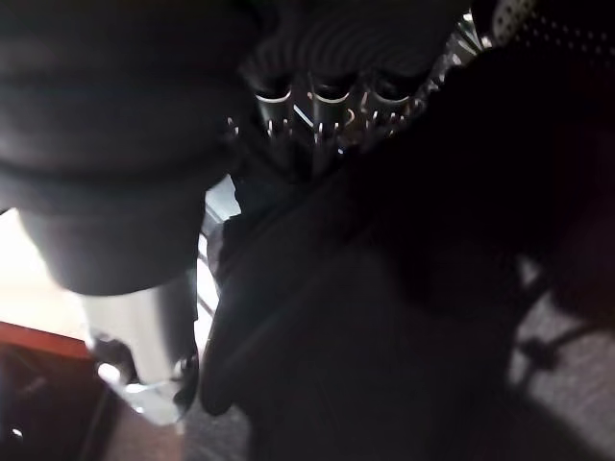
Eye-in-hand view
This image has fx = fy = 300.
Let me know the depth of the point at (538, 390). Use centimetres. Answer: roughly 11.7 centimetres
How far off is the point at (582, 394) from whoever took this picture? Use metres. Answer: roughly 0.112 metres
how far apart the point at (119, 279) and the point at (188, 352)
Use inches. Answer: roughly 1.3 inches
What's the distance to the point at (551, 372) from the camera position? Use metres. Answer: roughly 0.118 metres
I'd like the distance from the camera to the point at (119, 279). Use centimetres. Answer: roughly 7.2 centimetres
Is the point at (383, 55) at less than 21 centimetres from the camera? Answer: yes
